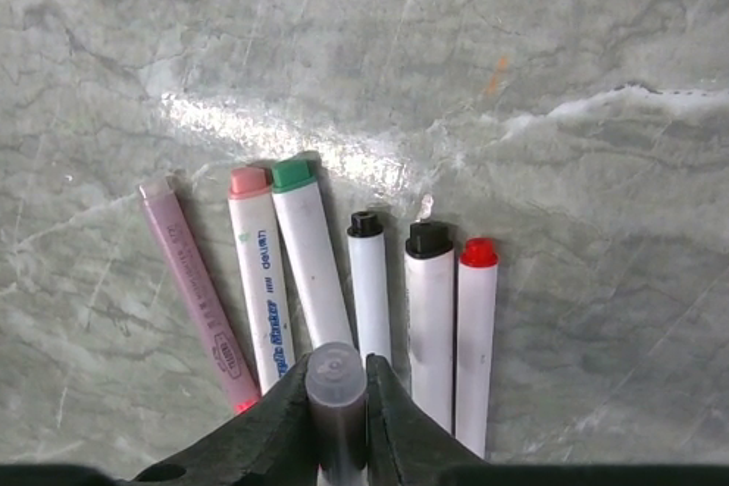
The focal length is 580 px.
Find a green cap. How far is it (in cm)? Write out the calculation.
Position in the image: (290, 173)
Edges: (273, 180), (309, 168)
Span in pixels = √((309 - 273)² + (180 - 168)²) = 38 px
Real span ≈ 1.0 cm
Distance from the camera = focal length · real span / span in pixels = 580 · 1.0 / 38 = 15.3 cm
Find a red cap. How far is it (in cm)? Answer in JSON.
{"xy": [479, 254], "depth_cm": 14.6}
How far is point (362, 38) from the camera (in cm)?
14.2
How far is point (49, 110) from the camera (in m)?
0.19
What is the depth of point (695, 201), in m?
0.13
